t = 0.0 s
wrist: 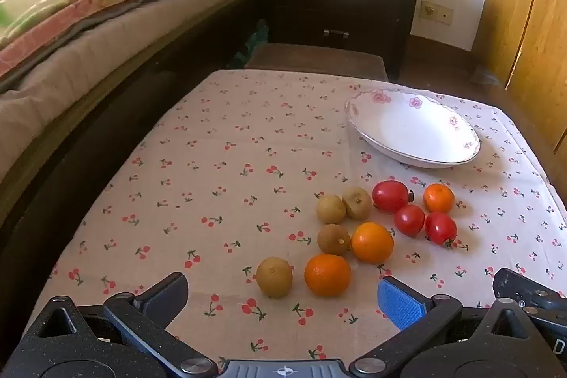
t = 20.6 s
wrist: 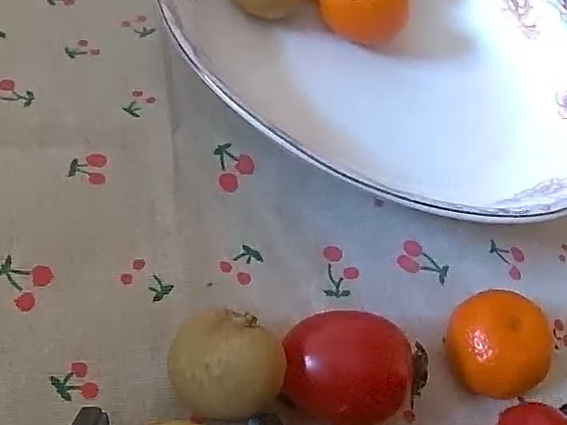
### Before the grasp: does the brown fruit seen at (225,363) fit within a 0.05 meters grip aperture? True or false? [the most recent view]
true

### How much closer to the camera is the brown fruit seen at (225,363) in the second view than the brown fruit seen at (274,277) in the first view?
0.044 meters

